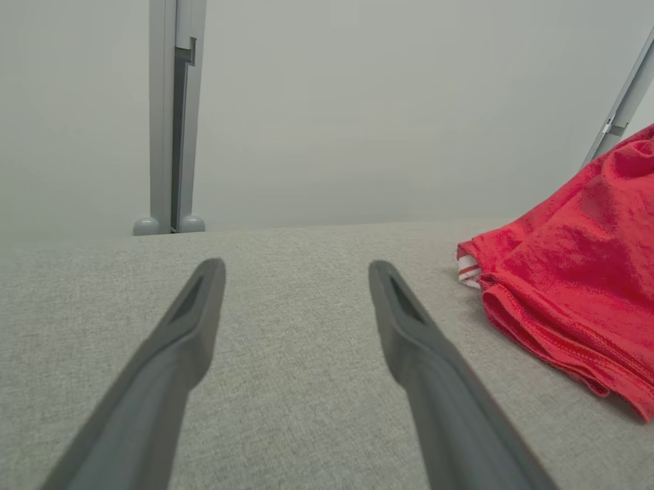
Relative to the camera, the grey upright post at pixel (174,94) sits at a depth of 52.2 centimetres.
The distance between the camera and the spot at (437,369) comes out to 7.3 centimetres.
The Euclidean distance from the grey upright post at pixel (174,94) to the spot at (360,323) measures 44.6 centimetres.
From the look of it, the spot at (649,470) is 20.4 centimetres from the camera.
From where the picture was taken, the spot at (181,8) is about 46.8 centimetres away.
